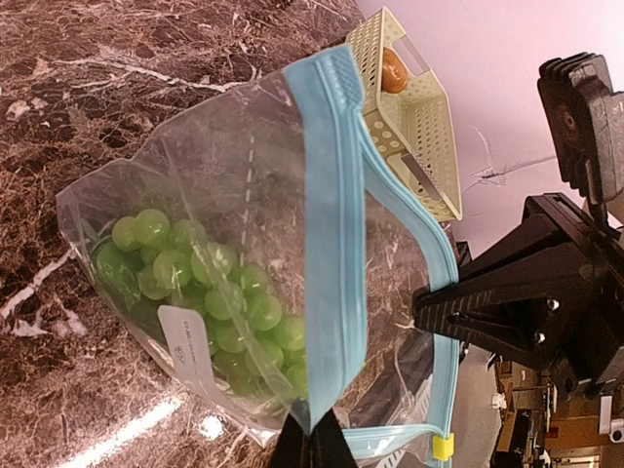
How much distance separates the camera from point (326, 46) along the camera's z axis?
16.46 inches

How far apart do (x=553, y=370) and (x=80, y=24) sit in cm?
37.1

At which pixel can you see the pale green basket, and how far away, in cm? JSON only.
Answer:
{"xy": [419, 136], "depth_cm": 52.6}

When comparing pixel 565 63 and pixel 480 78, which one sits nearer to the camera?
pixel 565 63

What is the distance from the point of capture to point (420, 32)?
1.904 feet

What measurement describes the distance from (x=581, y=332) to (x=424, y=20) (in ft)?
2.223

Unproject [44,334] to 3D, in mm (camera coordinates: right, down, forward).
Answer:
(-140, 54, 138)

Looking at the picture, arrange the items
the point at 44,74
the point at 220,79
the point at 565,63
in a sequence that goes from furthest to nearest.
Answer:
1. the point at 220,79
2. the point at 44,74
3. the point at 565,63

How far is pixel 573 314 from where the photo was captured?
0.360ft

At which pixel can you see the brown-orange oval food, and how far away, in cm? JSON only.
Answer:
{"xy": [392, 71], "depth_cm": 46.3}

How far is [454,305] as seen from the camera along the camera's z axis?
133 mm

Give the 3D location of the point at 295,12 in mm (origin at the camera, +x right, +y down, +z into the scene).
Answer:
(-10, -303, 387)

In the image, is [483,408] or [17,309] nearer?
[17,309]

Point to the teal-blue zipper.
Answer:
(331, 245)

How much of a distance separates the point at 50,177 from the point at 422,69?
56.1 cm

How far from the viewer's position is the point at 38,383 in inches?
5.03

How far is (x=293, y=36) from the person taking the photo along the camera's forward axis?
14.50 inches

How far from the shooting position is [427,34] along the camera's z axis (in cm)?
57.3

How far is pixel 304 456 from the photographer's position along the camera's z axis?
6.5 centimetres

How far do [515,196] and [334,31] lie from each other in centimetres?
47.2

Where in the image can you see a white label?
(186, 341)

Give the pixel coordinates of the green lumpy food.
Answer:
[184, 280]
